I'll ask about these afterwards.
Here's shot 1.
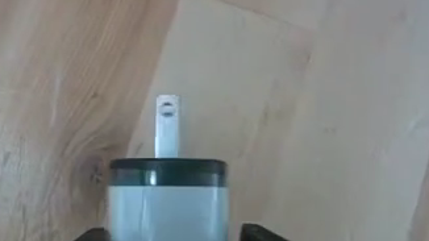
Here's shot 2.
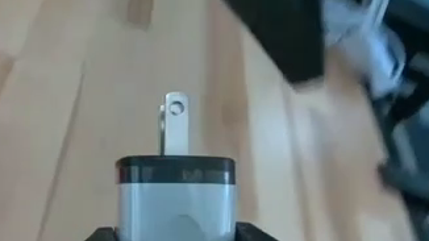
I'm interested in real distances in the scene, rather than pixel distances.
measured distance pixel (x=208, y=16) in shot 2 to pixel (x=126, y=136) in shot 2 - 18.5 cm
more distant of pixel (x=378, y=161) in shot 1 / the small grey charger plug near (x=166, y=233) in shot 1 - pixel (x=378, y=161) in shot 1
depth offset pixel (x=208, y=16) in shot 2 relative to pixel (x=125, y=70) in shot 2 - 10.3 cm
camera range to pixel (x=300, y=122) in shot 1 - 13.6 cm
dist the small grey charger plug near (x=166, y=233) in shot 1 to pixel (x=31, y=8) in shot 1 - 8.3 cm
